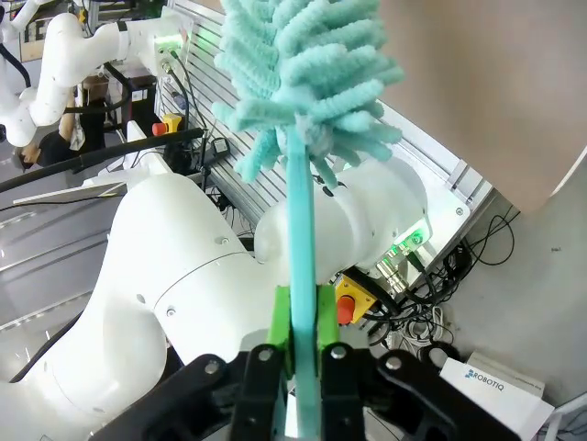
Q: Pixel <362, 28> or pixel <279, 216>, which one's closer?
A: pixel <362, 28>
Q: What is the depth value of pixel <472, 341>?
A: approx. 122.6 cm
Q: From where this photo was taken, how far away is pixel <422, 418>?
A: approx. 7.9 cm
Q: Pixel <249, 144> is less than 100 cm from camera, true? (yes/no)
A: yes
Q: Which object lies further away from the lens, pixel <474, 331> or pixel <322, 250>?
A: pixel <474, 331>
